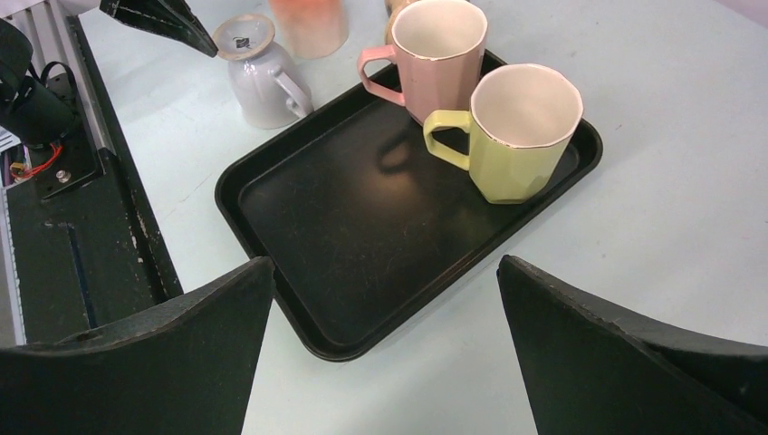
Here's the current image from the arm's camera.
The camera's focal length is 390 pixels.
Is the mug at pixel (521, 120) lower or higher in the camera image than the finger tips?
The mug at pixel (521, 120) is higher in the camera image.
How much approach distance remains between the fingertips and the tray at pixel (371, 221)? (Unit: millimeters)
It's 162 millimeters.
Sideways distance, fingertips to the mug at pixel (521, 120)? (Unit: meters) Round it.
Estimate: 0.11 meters right.
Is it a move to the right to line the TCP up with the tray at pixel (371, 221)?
No
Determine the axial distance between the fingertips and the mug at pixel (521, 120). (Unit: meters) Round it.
0.19 meters from the fingertips.
